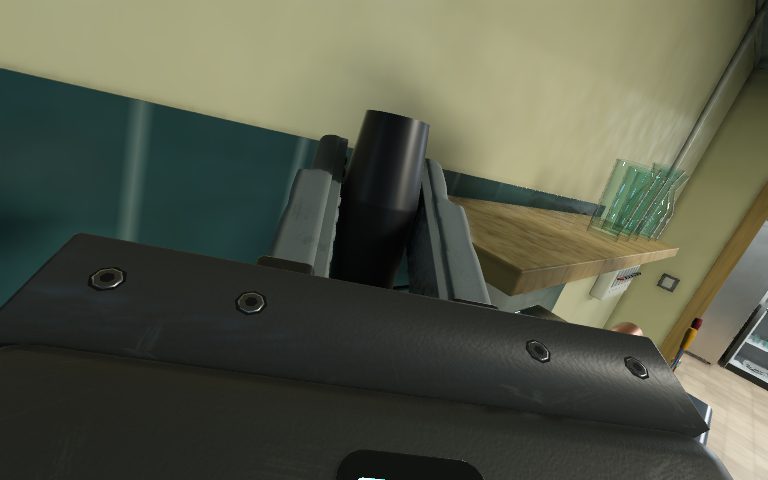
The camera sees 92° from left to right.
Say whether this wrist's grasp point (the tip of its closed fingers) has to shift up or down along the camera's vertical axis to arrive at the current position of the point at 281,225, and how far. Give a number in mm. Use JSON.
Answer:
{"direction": "down", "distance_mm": 25}

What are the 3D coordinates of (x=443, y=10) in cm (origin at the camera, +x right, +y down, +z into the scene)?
(7.2, -27.9, 45.4)

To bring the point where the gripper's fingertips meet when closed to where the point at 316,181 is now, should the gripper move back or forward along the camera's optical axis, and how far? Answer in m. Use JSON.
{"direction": "back", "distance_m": 0.038}

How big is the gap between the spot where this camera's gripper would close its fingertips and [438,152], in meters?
0.436

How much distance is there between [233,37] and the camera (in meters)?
0.319

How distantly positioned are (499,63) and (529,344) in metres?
0.596

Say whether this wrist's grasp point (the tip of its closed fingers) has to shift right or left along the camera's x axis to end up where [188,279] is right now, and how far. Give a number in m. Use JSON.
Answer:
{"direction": "left", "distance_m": 0.028}

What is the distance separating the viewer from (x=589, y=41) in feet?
2.353

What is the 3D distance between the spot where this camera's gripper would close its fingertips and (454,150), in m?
0.466

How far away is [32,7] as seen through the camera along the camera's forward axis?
23.8 centimetres

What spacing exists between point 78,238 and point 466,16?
1.756 ft

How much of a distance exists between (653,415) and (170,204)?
1.219 ft

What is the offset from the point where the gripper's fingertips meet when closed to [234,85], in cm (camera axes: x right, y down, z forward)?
(-13.2, -11.0, 18.6)

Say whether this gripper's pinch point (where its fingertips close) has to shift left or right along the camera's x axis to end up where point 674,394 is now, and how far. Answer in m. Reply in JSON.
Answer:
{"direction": "right", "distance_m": 0.056}

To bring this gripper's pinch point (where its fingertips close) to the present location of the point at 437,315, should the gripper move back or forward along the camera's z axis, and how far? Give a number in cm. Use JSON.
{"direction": "back", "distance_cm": 8.3}

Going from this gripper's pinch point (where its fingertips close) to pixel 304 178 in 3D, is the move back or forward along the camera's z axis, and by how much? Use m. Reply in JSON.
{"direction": "back", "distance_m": 0.038}

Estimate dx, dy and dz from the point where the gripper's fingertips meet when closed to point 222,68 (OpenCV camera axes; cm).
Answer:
(-13.7, -12.0, 17.4)

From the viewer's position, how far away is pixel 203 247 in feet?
1.245

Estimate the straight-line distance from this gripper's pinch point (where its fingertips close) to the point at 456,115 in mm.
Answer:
448

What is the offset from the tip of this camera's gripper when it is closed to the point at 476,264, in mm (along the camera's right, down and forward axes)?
(28, 35, -47)
